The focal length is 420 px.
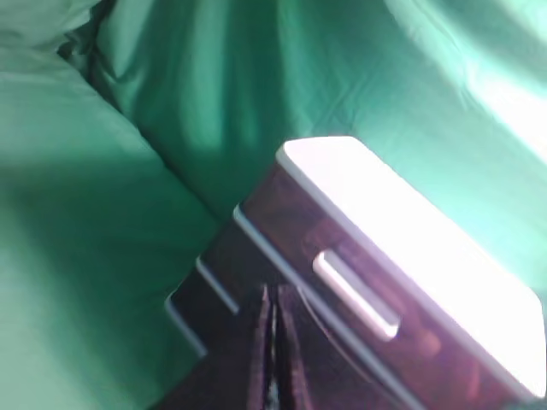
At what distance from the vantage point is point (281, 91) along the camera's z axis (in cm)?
66.1

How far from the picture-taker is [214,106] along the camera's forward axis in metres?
0.752

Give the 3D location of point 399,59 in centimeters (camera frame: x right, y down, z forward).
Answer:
(16.4, -17.3, 55.8)

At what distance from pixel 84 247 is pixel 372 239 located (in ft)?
1.300

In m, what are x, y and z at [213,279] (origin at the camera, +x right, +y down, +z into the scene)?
(-0.077, 0.111, 0.520)

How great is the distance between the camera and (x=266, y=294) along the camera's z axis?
106 millimetres

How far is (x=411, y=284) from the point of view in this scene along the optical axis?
38.8 cm

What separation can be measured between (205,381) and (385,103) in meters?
0.553

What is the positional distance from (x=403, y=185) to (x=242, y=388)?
549 millimetres

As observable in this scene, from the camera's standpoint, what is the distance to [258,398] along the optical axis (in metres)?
0.067

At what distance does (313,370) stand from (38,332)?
48.1 cm

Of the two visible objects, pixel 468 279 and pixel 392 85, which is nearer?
pixel 468 279

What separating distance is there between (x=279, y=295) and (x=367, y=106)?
0.522 meters

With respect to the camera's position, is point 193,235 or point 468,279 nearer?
point 468,279

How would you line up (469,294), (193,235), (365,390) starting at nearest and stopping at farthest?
(365,390), (469,294), (193,235)

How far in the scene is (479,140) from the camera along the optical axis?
0.528 meters

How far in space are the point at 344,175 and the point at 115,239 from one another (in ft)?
1.156

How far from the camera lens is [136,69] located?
2.793 ft

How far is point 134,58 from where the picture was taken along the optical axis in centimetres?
84.7

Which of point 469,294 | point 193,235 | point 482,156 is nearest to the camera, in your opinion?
point 469,294

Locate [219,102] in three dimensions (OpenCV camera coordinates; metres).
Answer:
(-0.100, -0.156, 0.747)

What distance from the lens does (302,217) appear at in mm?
436

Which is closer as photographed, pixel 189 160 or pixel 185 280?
pixel 185 280
